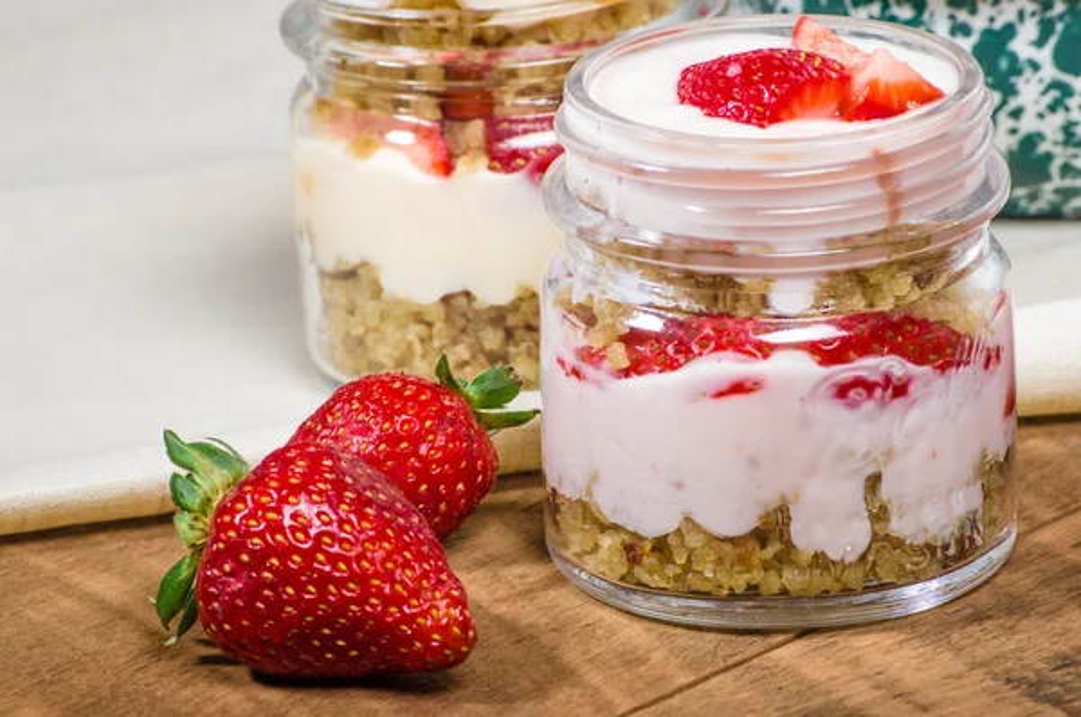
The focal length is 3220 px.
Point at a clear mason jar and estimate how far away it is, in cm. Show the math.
Position in the image: (779, 357)
Edges: (773, 17), (779, 627)
Size in the image = sqrt((779 - 773)^2 + (627 - 17)^2) = 610 px
Physical size ≈ 8.8 cm
Depth = focal length * physical size / size in the image = 3220 * 8.8 / 610 = 46.5 cm
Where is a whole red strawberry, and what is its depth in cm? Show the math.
Position in the image: (308, 566)
Edges: (175, 501), (474, 638)
Size in the image = sqrt((474 - 175)^2 + (638 - 501)^2) = 329 px
Physical size ≈ 4.6 cm
Depth = focal length * physical size / size in the image = 3220 * 4.6 / 329 = 45.0 cm
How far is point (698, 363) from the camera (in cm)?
45.8
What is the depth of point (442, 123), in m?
0.54
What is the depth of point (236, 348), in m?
0.61
